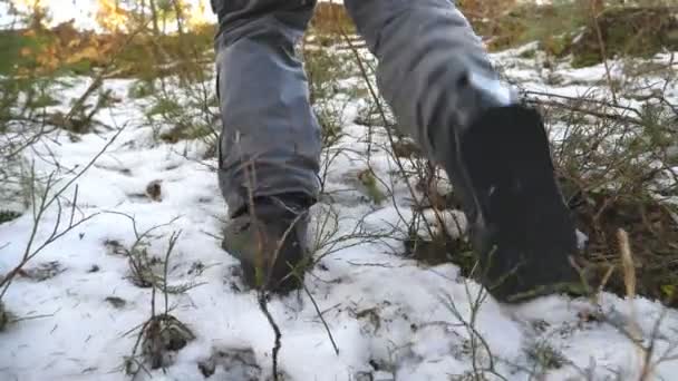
The distance between the camera and the brown hiking boot seen at (270, 244) comes out to 1.3 m.
In the depth comparison of point (231, 23) and the hiking boot seen at (514, 205), the closer one is the hiking boot seen at (514, 205).
The direct distance between the small plant seen at (158, 329) and the hiking boot seen at (514, 205) works out to 0.5 m.
The distance between the lens and point (303, 320) is 1.3 m.
The distance from the camera to the small plant seen at (158, 329) is 1.2 m.
